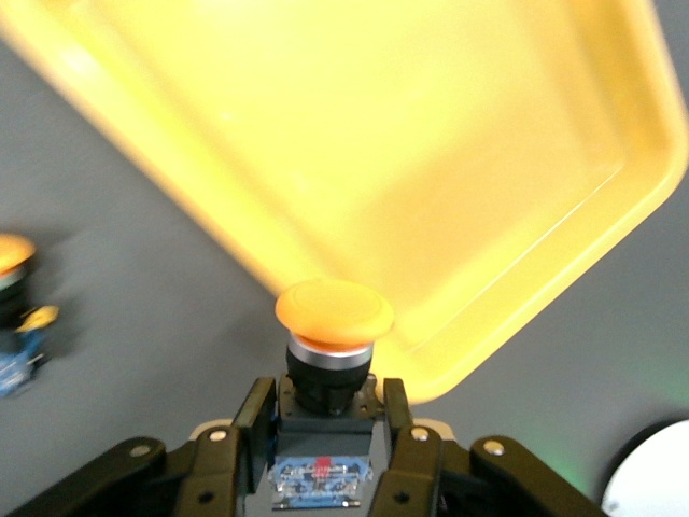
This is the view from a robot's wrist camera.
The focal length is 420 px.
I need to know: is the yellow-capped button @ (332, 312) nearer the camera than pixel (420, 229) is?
Yes.

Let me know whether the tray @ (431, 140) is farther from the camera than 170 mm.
Yes.

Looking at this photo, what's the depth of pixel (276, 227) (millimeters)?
240 mm.

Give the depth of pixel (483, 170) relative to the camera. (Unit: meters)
0.27 m.

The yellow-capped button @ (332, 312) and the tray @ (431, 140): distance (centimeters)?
16 cm.

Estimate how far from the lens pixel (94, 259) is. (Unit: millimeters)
228 mm.

